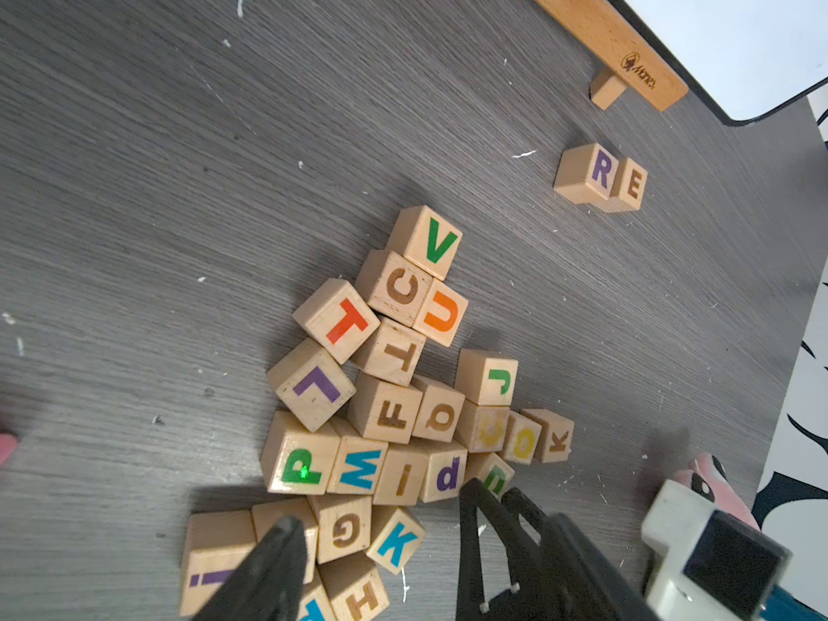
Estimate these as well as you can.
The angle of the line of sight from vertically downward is 32 degrees.
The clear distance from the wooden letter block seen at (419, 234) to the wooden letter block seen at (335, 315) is 1.2 in.
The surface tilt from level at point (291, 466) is 4 degrees.
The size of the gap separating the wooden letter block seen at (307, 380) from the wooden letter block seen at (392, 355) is 0.4 in.
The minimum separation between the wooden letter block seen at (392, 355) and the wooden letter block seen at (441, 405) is 0.5 in.
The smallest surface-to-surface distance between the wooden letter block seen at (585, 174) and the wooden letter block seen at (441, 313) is 5.0 in.
